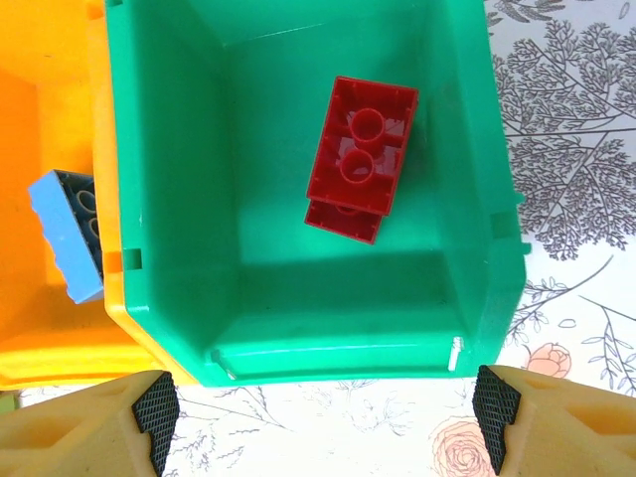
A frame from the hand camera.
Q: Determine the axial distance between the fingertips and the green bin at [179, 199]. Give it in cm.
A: 6.8 centimeters
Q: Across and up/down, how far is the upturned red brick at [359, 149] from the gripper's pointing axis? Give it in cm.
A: Right 1.3 centimeters and up 4.1 centimeters
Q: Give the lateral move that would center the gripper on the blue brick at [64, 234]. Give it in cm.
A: Left 12.3 centimeters
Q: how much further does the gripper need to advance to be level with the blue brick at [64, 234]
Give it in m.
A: 0.099 meters
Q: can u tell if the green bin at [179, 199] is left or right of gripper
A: Left
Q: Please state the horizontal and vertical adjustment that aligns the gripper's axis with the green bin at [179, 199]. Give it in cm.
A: Left 5.4 centimeters and up 2.4 centimeters
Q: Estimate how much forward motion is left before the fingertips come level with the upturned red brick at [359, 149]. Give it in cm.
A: 7.3 centimeters
